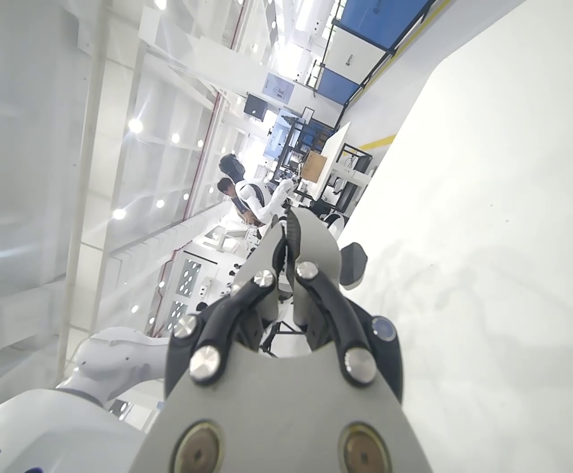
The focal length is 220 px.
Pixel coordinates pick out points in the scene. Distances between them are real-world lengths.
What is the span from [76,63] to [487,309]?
3945mm

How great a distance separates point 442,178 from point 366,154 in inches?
79.89

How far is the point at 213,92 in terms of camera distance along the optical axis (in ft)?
14.609

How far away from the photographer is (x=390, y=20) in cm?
243.7

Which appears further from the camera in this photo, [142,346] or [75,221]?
[75,221]

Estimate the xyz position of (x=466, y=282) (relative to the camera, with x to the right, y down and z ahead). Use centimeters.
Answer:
(19.3, 5.9, 22.0)

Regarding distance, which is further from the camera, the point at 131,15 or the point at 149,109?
the point at 149,109

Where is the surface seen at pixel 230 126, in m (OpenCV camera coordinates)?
(-1.468, -2.523, 5.010)

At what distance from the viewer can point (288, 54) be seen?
4.891 meters

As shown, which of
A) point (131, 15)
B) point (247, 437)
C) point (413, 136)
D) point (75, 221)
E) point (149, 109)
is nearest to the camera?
point (247, 437)

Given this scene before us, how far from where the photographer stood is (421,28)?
2214 mm

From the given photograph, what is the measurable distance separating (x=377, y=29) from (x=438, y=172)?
3.514m

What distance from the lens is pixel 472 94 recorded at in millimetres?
316

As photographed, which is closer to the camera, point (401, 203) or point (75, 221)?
point (401, 203)

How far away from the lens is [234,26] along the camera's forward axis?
4.033m

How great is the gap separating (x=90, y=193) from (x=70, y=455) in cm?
355.5

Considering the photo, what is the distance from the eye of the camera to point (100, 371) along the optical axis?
0.403m

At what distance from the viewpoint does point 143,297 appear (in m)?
4.562

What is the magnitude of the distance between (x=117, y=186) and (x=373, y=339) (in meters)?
3.713

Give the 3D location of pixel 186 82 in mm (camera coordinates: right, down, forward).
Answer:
(-1897, -2695, 3683)

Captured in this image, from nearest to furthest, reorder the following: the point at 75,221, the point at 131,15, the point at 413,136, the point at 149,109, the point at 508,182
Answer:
the point at 508,182 < the point at 413,136 < the point at 131,15 < the point at 75,221 < the point at 149,109

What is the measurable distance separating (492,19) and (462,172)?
1.818 meters

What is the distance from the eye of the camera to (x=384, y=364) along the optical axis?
60 millimetres
